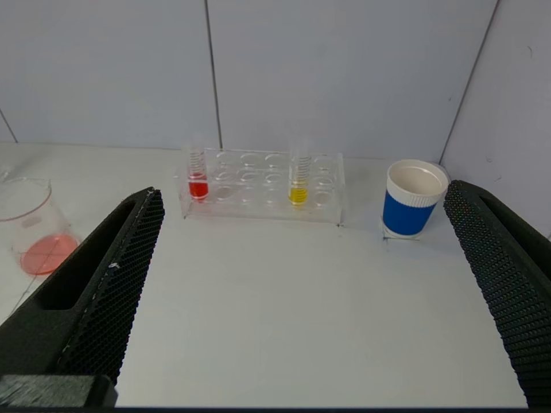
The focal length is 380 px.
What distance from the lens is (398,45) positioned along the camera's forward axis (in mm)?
542

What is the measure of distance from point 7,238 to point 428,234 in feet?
1.771

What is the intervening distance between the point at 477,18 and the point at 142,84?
1.663 ft

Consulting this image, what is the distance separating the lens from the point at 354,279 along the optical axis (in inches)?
18.54

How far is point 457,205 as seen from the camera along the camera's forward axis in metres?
0.118

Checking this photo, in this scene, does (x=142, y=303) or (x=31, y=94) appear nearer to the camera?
(x=142, y=303)

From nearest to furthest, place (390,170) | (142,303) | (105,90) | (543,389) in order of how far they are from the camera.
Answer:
(543,389) → (142,303) → (390,170) → (105,90)

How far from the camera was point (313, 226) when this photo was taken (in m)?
0.538

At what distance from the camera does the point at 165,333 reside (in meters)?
0.414

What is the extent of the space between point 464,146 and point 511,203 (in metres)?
0.163

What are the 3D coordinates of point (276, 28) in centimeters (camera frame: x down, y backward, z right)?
(-25.4, -53.6, 0.1)

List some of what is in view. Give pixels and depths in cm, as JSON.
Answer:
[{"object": "red tube", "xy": [198, 182], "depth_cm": 53.1}, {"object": "yellow tube", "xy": [298, 193], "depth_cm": 52.3}]

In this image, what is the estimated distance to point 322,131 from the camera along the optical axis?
2.120ft

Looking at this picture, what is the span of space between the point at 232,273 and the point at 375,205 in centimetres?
24.4

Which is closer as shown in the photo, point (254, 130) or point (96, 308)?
point (96, 308)

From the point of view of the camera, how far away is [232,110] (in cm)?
63.2

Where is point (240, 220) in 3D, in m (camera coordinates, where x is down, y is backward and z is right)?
(0.021, -0.547, -0.051)

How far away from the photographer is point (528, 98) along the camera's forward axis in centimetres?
42.5
